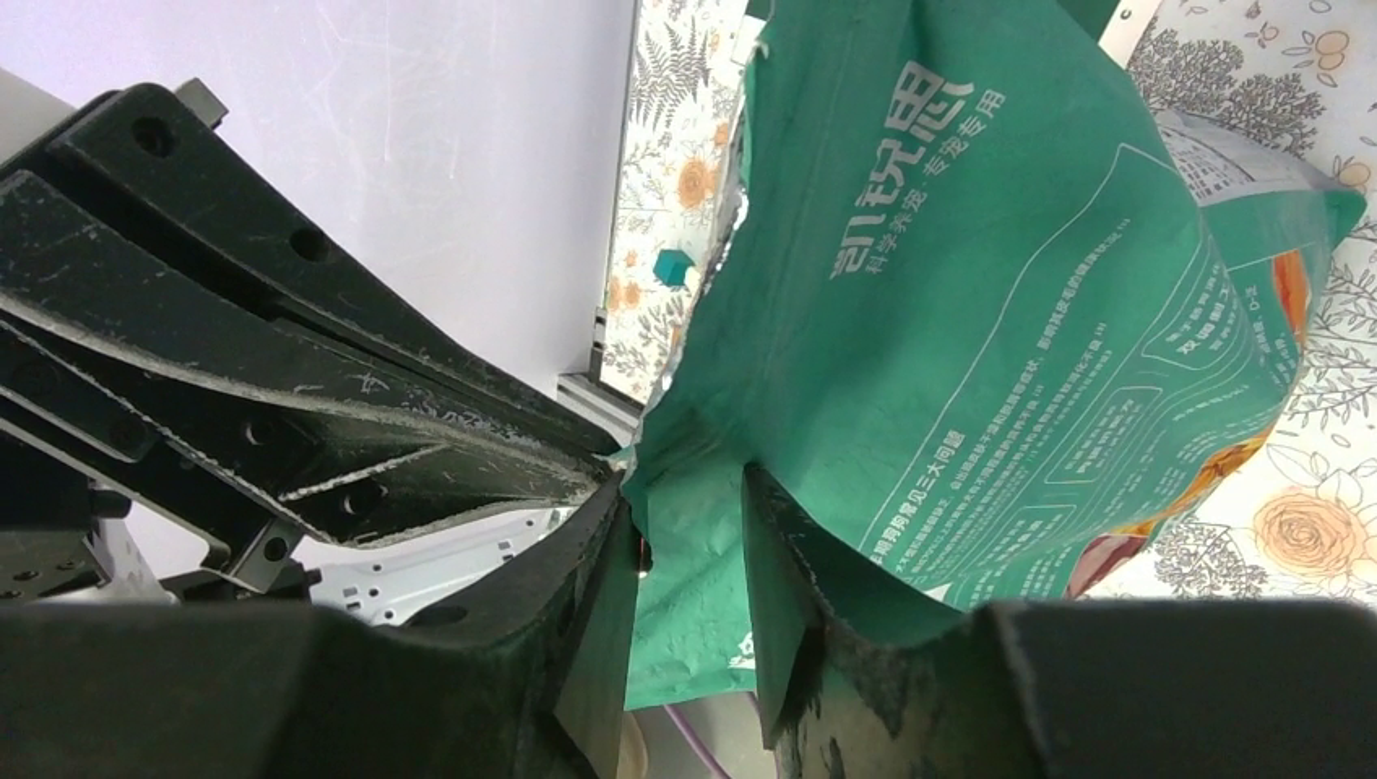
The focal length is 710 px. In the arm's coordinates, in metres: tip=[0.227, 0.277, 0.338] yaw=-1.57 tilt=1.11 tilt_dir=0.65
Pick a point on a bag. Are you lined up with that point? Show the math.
Bag: pixel (996, 331)
Where the gripper would land if lowered vertically: (819, 461)
Gap right in the image ≈ 0.031 m
Gap up in the image ≈ 0.032 m
Image right, in the arm's axes = (cos(yaw), sin(yaw)) = (cos(-1.57), sin(-1.57)) = (0.001, -1.000)
Image up, in the arm's axes = (-sin(yaw), cos(yaw)) = (1.000, 0.001)
Move = gap right · image right + gap up · image up = 0.031 · (0.001, -1.000) + 0.032 · (1.000, 0.001) = (0.032, -0.031) m
Goal = tip + move = (0.227, 0.277) + (0.032, -0.031) = (0.259, 0.246) m
Length of the move = √(0.032² + (-0.031)²) = 0.045 m
Lined up (within 0.02 m)? 0.045 ≥ 0.02, so no
